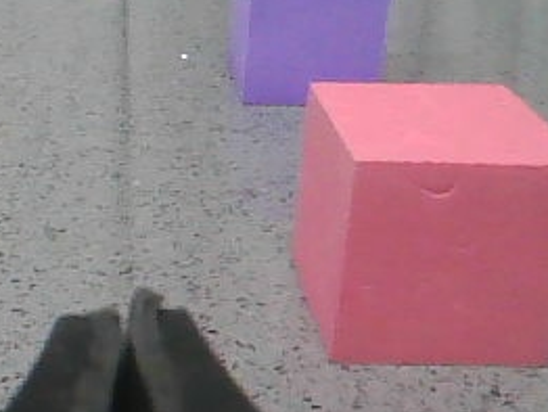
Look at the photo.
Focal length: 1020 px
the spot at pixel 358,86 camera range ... 31.5 cm
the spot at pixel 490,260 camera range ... 28.0 cm
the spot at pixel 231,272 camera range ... 32.7 cm
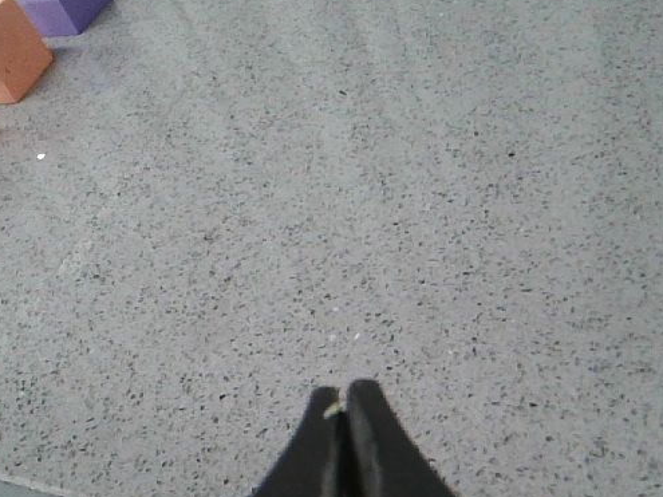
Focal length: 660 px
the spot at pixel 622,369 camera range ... 25.3 cm
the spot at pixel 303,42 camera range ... 47.5 cm
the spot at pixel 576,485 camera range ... 22.9 cm
